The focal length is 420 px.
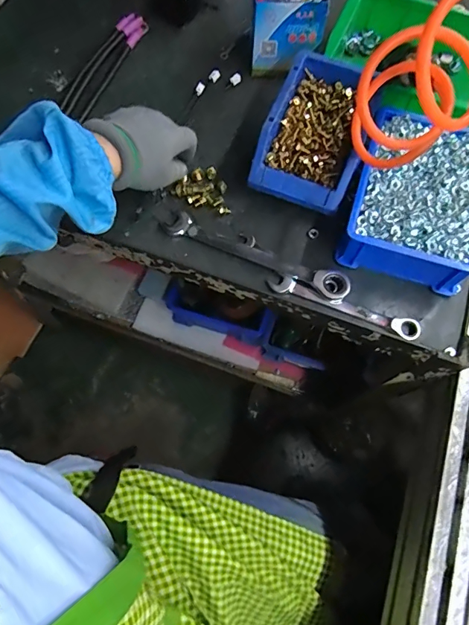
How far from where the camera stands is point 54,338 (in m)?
1.137

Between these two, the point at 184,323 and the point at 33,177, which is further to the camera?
the point at 184,323

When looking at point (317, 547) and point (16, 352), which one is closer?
point (317, 547)

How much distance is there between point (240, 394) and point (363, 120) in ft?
2.887

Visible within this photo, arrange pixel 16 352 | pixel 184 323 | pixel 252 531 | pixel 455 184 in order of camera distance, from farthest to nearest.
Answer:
pixel 16 352, pixel 184 323, pixel 252 531, pixel 455 184

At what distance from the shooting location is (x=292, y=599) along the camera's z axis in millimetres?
514

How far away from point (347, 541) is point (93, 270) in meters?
0.709

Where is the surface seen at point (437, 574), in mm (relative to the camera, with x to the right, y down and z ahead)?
(190, 245, 393)

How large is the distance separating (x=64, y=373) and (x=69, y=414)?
4.81 inches

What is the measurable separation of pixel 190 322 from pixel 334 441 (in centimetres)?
47.6

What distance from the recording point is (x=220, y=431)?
114.1 centimetres

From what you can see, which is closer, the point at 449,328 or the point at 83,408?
the point at 449,328

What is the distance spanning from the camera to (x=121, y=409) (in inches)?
45.37

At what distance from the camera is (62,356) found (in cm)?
116.2

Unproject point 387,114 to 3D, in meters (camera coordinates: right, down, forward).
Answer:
(0.184, -0.239, 0.504)

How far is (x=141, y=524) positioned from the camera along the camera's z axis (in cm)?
43.5

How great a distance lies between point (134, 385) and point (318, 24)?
95.8 cm

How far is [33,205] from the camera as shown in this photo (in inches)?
13.18

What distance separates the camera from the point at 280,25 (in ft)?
1.761

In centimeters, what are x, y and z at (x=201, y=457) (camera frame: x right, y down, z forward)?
(-9.0, 39.6, 114.0)

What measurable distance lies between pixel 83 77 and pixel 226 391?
0.801m

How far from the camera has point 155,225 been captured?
0.517m

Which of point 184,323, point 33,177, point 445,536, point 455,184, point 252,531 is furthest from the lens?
point 184,323
